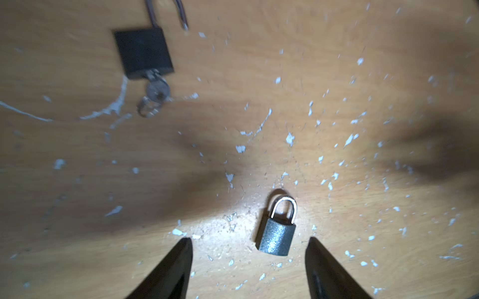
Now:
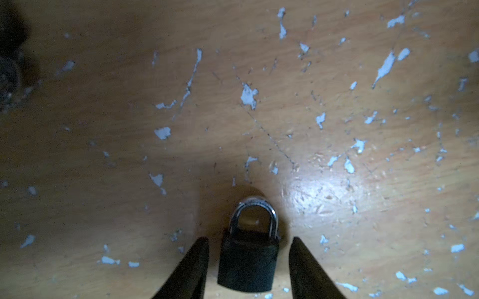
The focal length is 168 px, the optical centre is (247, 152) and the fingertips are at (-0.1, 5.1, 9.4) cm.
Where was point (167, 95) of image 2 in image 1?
[248, 128]
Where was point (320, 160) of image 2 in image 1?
[318, 180]
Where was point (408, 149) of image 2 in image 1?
[354, 181]
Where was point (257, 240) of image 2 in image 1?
[284, 222]
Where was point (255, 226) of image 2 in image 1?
[281, 215]
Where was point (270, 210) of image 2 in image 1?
[293, 204]
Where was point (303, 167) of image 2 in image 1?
[309, 183]
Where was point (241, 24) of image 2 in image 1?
[292, 103]
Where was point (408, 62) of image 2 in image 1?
[357, 140]
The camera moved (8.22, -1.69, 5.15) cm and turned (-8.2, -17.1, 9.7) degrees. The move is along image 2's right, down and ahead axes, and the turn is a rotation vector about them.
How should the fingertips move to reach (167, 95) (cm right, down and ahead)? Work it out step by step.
In image 1: (248, 128)
Lens distortion: small
Without the rotation = (248, 128) rotated by (8.2, 17.1, -9.7) degrees = (294, 97)
Disparity in x = 294 - 167 = 127 px
Pixels from centre = 294 - 247 = 47 px
Depth = (focal length × move right - pixels from centre × move ahead) / disparity = (168 × 8.22 - 47 × 5.15) / 127 = (1380.96 - 242.05) / 127 = 1138.91 / 127 = 9.0 cm
Right of the camera ≈ -4.3 cm
Down from the camera ≈ -2.8 cm
Offset = (right, down, depth) - fingertips = (-4.3, -2.8, 9.0) - (-0.1, 5.1, 9.4) = (-4.2, -7.9, -0.4) cm
If I closed now, would that point be between the fingertips? no
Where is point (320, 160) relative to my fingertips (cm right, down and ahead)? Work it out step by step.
In image 1: (318, 180)
Lens distortion: small
Without the rotation = (318, 180) rotated by (8.2, 17.1, -9.7) degrees = (389, 139)
Disparity in x = 389 - 320 = 69 px
Pixels from centre = 389 - 247 = 142 px
Depth = (focal length × move right - pixels from centre × move ahead) / disparity = (168 × 8.22 - 142 × 5.15) / 69 = (1380.96 - 731.3) / 69 = 649.66 / 69 = 9.4 cm
Right of the camera = (x - centre x) × depth / focal length = (320 - 247) × 9.4 / 168 = 4.1 cm
Down from the camera = (y - centre y) × depth / focal length = (160 - 152) × 9.4 / 168 = 0.4 cm
Offset = (right, down, depth) - fingertips = (4.1, 0.4, 9.4) - (-0.1, 5.1, 9.4) = (4.2, -4.7, 0.0) cm
If I closed now, would that point be between the fingertips? no
